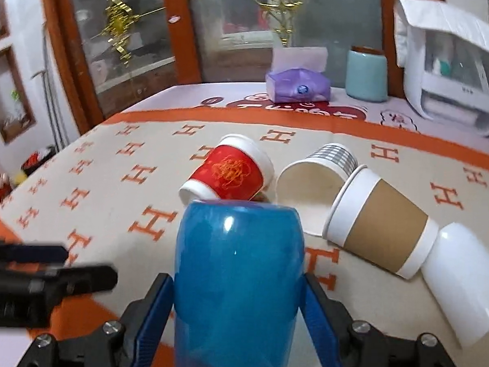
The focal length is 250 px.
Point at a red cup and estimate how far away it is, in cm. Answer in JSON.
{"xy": [228, 176], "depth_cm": 21.5}
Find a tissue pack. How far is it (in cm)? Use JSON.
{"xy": [298, 85], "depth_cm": 47.2}
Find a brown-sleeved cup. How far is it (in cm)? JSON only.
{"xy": [381, 224], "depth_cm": 15.5}
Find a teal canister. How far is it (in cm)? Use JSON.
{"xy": [367, 72], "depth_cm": 44.6}
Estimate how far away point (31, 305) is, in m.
0.071
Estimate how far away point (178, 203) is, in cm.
27.7
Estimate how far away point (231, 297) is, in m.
0.096
